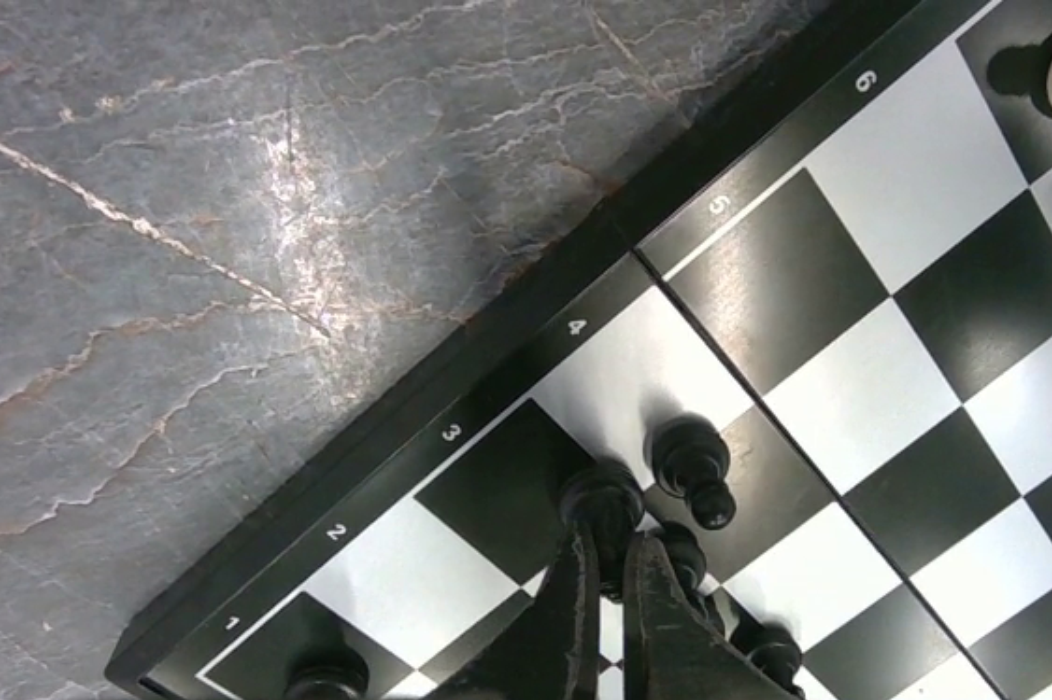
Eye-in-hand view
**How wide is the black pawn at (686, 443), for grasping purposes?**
My estimate is 1.4 centimetres.

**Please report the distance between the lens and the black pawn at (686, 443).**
Depth: 15.8 centimetres.

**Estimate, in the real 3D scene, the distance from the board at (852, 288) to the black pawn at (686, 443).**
I'd say 4.3 centimetres.

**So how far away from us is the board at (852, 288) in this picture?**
About 15.4 centimetres.

